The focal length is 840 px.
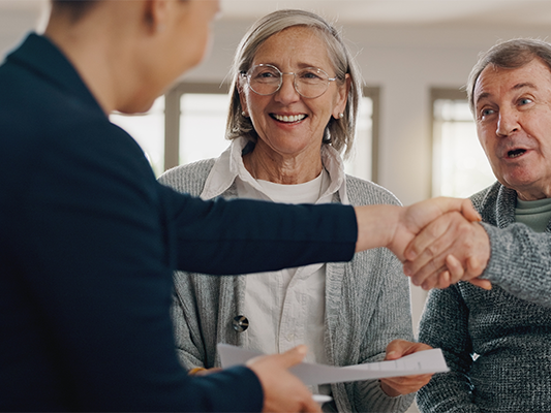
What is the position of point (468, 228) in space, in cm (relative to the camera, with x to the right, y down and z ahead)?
(28, 3, 120)

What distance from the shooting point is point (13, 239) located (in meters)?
0.66

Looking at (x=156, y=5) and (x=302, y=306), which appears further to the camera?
(x=302, y=306)

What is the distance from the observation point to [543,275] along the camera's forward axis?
1130 millimetres

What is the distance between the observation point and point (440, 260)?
1212 mm

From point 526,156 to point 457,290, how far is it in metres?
0.29

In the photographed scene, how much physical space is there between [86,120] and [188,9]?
0.18 m

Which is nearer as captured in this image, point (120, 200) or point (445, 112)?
point (120, 200)

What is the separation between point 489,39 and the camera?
5.39 metres

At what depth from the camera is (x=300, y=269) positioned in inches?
63.5

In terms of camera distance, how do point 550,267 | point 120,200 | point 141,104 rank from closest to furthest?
point 120,200
point 141,104
point 550,267

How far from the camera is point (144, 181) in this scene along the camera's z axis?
2.44 feet

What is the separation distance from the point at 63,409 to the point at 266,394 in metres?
0.20

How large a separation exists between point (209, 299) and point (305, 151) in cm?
38

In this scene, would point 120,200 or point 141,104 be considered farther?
point 141,104

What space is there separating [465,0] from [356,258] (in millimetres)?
3509

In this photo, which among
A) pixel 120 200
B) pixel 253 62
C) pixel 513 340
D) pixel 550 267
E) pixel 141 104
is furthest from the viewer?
pixel 253 62

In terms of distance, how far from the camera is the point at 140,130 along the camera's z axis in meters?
5.62

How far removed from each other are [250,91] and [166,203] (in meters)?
0.77

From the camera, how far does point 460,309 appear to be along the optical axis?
158cm

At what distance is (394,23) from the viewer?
531 cm

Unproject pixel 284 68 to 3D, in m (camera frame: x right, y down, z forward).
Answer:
(0.02, -0.27, 1.66)

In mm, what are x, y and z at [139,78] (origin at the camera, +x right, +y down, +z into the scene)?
(-127, -120, 804)
